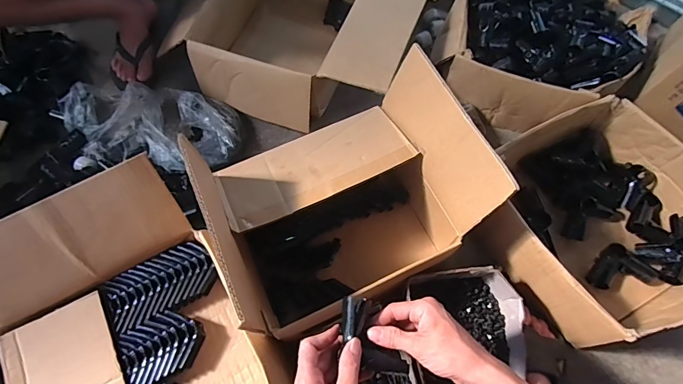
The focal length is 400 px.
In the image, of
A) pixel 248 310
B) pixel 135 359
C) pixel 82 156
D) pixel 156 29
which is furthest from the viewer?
pixel 156 29

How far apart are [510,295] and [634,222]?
283 mm

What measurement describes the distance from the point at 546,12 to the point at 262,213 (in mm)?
672

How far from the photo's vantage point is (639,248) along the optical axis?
2.231 ft

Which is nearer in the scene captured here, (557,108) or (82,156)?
(557,108)

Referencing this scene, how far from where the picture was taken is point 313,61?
0.873 metres

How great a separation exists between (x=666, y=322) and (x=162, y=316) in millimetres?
740

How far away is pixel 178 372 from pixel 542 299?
56.9 centimetres

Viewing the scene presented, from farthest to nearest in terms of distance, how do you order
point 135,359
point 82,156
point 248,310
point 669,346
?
point 82,156, point 669,346, point 135,359, point 248,310

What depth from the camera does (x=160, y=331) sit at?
583 millimetres

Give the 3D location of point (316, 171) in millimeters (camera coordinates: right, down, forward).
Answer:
(-38, -31, 614)

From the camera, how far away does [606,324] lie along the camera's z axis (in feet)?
1.778

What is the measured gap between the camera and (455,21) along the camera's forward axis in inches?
31.29

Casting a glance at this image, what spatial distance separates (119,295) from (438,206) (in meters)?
0.510

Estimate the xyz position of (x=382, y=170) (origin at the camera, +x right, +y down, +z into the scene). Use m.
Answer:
(0.062, -0.033, 0.605)

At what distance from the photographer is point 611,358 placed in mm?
641

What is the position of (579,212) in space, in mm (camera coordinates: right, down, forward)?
(417, 36, 693)

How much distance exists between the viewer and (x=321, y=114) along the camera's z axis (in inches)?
32.99

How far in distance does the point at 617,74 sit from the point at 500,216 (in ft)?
1.172

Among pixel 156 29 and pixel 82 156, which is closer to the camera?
pixel 82 156

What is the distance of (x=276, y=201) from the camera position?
1.960 ft

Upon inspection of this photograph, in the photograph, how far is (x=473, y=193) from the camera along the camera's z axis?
1.787 ft

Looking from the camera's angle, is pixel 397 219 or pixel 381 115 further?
pixel 397 219
